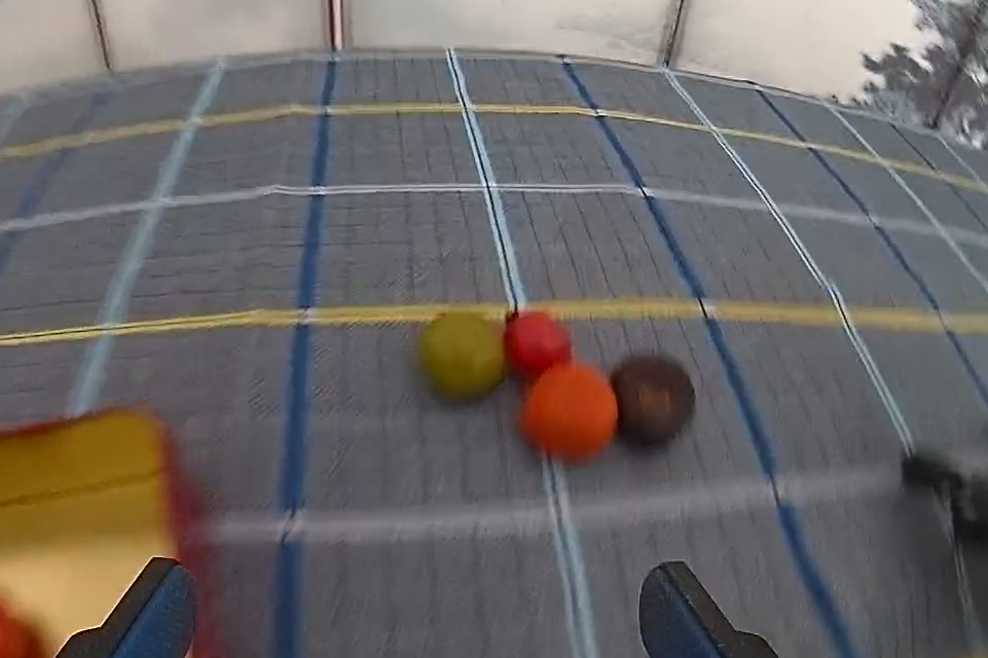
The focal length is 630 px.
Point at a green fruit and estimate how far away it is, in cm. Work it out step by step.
Position in the image: (461, 348)
Edge pixels: (457, 311), (466, 399)
Size in pixels = √((466 − 457)² + (399 − 311)²) = 88 px
Real size ≈ 3.7 cm
Distance = focal length × real size ÷ size in pixels = 630 × 3.7 ÷ 88 = 26.5 cm
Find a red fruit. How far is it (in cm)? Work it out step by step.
Position in the image: (535, 342)
Edge pixels: (505, 354), (562, 326)
Size in pixels = √((562 − 505)² + (354 − 326)²) = 64 px
Real size ≈ 2.8 cm
Distance = focal length × real size ÷ size in pixels = 630 × 2.8 ÷ 64 = 27.6 cm
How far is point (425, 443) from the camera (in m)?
0.259
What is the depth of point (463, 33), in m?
0.797
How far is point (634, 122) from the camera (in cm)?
44.3
